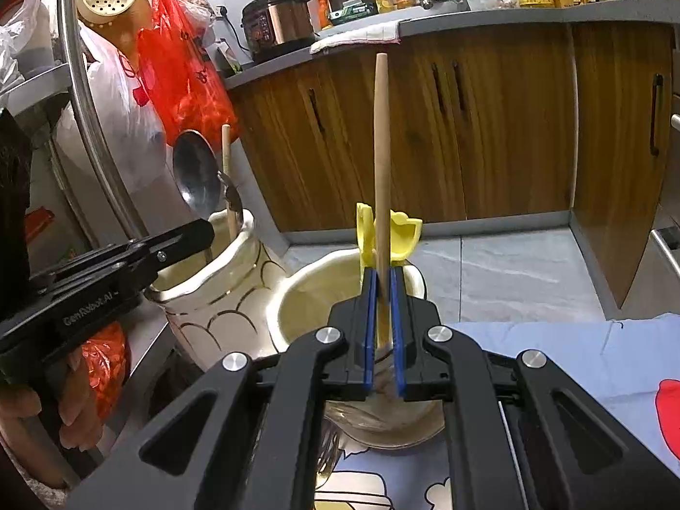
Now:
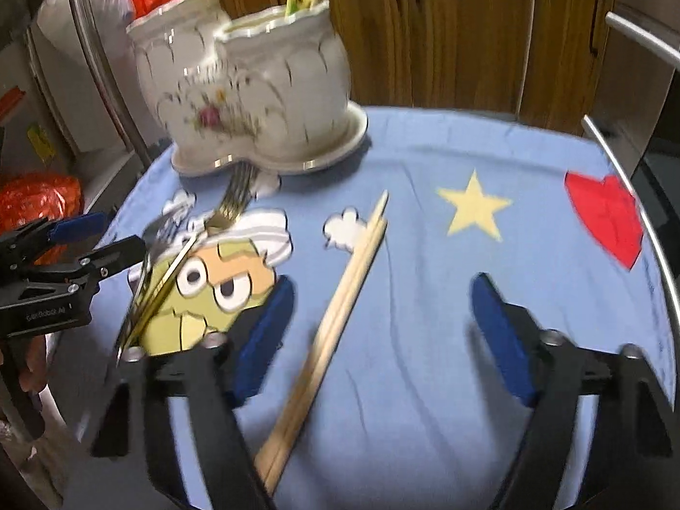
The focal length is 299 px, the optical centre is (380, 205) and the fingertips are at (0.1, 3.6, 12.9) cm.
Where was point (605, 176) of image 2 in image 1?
out of view
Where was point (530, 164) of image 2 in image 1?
[630, 393]
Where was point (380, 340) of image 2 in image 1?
out of view
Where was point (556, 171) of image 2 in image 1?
[651, 391]
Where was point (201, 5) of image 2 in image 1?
[245, 260]
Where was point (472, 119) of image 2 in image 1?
[566, 326]
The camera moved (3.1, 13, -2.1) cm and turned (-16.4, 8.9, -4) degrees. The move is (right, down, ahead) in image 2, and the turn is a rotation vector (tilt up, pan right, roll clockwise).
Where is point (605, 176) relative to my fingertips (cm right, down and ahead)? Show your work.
In image 1: out of view, so can't triangulate
Estimated depth ≈ 19.5 cm
Right of the camera ≈ 18.6 cm
Down from the camera ≈ -2.4 cm
Offset = (right, down, depth) − fingertips = (18.6, -2.4, 19.5) − (0.1, 3.6, 12.9) = (18.5, -6.0, 6.6) cm
Between the fingers? no
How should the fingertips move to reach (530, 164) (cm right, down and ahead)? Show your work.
In image 1: (630, 393)
Lens distortion: too large to triangulate
Estimated depth ≈ 20.7 cm
Right of the camera ≈ 11.5 cm
Down from the camera ≈ -3.1 cm
Offset = (right, down, depth) − fingertips = (11.5, -3.1, 20.7) − (0.1, 3.6, 12.9) = (11.4, -6.7, 7.8) cm
Between the fingers? no
